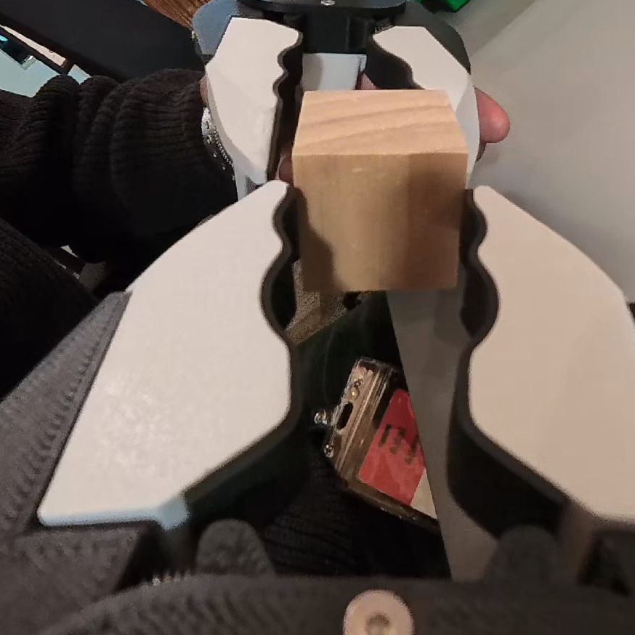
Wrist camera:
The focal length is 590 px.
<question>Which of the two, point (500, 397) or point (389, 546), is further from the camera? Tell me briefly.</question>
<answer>Looks like point (389, 546).</answer>
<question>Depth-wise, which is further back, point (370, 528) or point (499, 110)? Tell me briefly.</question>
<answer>Point (370, 528) is farther.</answer>
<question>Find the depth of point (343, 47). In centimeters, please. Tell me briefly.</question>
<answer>The depth is 23.2 cm.</answer>
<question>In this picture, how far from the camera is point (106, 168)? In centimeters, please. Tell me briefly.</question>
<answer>I'd say 40.0 cm.</answer>
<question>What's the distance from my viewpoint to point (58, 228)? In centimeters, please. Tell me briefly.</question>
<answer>Looks like 43.6 cm.</answer>
